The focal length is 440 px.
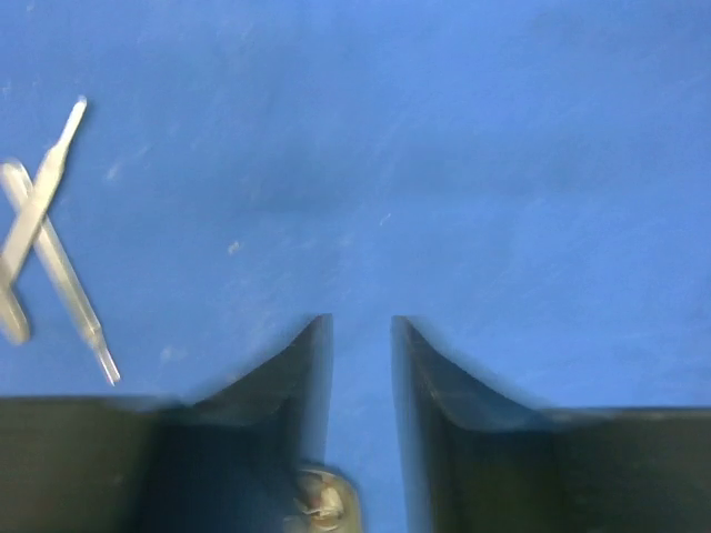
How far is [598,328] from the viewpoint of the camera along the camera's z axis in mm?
248

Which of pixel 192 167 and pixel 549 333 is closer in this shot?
pixel 192 167

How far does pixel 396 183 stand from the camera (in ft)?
0.69

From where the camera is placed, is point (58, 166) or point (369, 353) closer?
point (58, 166)

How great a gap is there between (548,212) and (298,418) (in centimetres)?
18.6

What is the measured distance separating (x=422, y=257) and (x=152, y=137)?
0.14 m

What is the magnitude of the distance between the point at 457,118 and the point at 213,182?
4.65 inches

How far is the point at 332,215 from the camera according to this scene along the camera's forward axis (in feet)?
0.71

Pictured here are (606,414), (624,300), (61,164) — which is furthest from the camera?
(624,300)

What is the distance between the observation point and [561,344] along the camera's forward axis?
252 mm

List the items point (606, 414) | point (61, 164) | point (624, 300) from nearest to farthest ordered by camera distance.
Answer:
point (606, 414) < point (61, 164) < point (624, 300)

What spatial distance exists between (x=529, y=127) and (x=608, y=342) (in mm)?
136

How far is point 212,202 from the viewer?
0.692 ft

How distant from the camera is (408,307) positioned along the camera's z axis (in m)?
0.24

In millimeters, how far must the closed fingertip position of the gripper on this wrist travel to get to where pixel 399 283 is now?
86

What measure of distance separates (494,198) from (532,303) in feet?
0.21

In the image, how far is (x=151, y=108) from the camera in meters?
0.19

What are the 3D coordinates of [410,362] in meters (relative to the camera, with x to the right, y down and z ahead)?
(0.011, 0.021, 0.103)

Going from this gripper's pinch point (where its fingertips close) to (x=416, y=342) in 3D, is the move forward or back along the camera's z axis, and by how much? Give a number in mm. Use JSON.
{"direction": "back", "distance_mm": 36}

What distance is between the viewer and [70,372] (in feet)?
0.80

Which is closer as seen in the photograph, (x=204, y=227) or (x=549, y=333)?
(x=204, y=227)

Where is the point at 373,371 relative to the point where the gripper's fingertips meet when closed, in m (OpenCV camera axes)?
(0.007, 0.039, 0.103)

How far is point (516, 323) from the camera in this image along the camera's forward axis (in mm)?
245

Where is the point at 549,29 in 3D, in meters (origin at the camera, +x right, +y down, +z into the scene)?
(0.081, -0.107, 0.188)

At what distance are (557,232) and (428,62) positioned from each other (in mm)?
107

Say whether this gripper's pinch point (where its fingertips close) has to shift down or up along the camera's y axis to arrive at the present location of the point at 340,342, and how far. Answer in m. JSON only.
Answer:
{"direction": "down", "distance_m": 0.021}

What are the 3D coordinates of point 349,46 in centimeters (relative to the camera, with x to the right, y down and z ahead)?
(-0.6, -9.8, 18.7)
